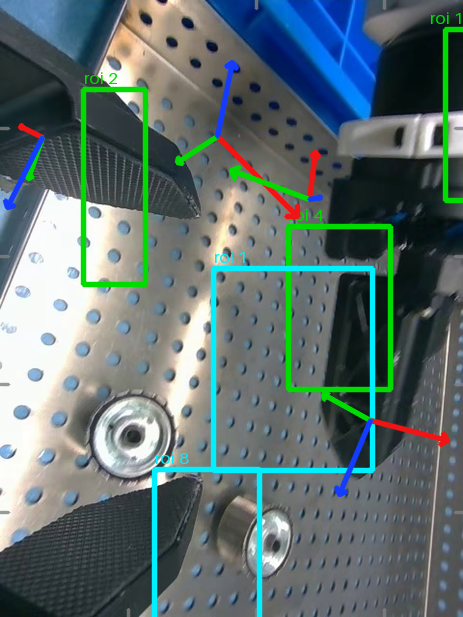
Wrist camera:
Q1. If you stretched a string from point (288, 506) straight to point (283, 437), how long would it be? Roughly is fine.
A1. 0.05 metres.

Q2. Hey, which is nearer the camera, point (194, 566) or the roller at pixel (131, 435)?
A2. The roller at pixel (131, 435).

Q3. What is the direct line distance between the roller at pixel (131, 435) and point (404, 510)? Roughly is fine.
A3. 0.32 metres.

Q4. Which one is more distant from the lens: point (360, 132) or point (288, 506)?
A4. Point (288, 506).

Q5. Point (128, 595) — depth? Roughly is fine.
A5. 0.07 metres.

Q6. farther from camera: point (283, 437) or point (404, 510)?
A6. Point (404, 510).

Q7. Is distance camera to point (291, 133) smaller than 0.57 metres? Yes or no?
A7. Yes.

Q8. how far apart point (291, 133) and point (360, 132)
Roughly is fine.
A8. 0.17 metres.

